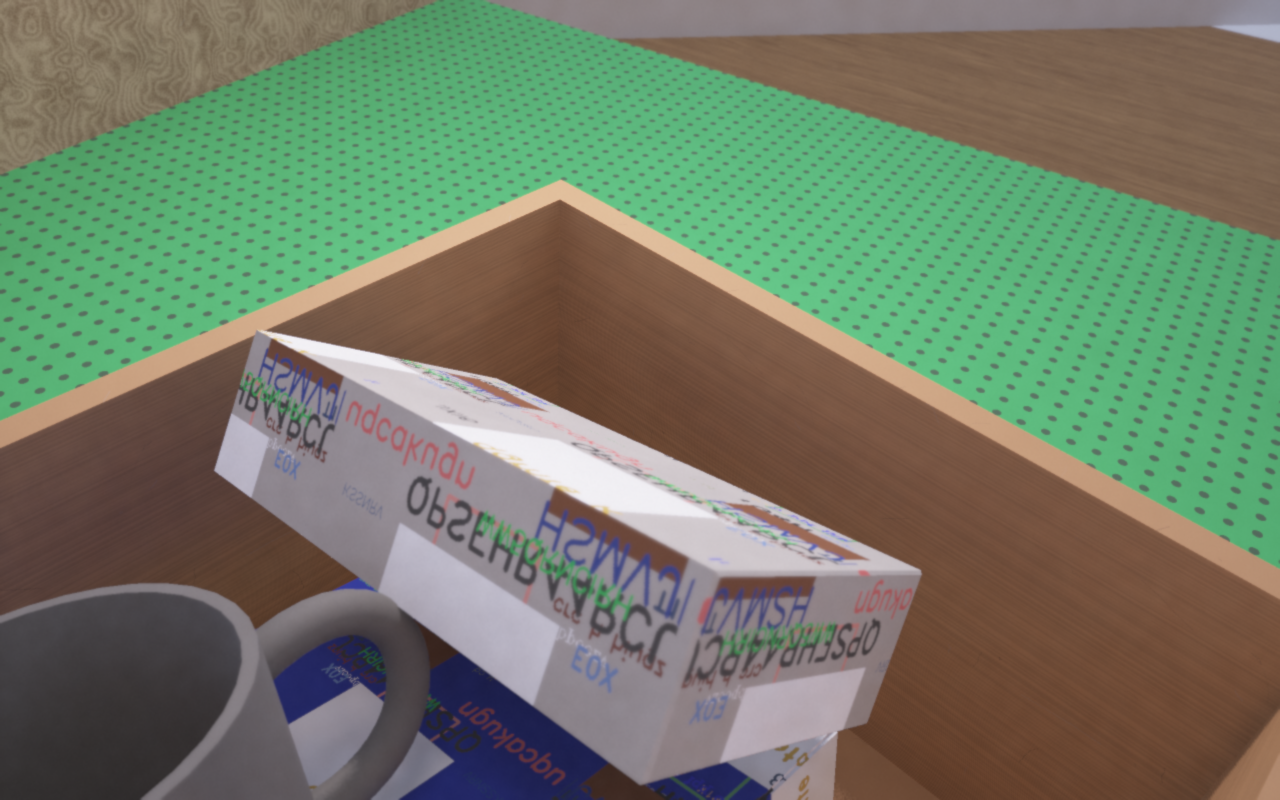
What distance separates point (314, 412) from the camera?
254 millimetres

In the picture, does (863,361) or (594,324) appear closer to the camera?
(863,361)

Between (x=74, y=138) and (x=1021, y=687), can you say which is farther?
(x=74, y=138)

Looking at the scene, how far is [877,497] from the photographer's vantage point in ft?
1.114

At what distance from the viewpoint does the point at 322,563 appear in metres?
0.388

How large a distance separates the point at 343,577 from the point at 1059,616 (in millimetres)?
262

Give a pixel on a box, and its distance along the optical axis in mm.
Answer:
(570,556), 197 mm

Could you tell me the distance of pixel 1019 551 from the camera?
30.8 cm

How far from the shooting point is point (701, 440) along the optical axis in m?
0.392

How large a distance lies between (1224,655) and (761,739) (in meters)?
0.149

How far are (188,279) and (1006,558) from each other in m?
0.513

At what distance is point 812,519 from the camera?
0.368 metres

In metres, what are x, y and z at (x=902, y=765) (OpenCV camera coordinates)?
(0.102, 0.142, 0.396)

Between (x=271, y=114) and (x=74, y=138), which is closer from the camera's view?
(x=74, y=138)

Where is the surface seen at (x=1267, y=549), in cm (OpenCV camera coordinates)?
(31.2, 7.4, 50.5)

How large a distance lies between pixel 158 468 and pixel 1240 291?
0.677m

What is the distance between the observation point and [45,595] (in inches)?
11.88

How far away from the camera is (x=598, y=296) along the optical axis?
39.7cm
